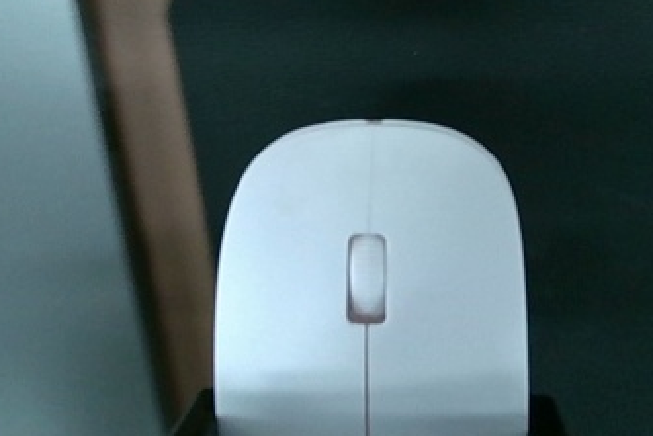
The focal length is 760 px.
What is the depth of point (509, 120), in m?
0.216
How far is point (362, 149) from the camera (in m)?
0.144
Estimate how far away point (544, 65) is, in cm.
21.0
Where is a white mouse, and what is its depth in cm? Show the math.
Position in the image: (370, 380)
Edges: (216, 362), (526, 362)
Size in pixels = 526 - 216 = 310 px
Actual size ≈ 5.8 cm
Depth = focal length · actual size / size in pixels = 760 · 5.8 / 310 = 14.2 cm
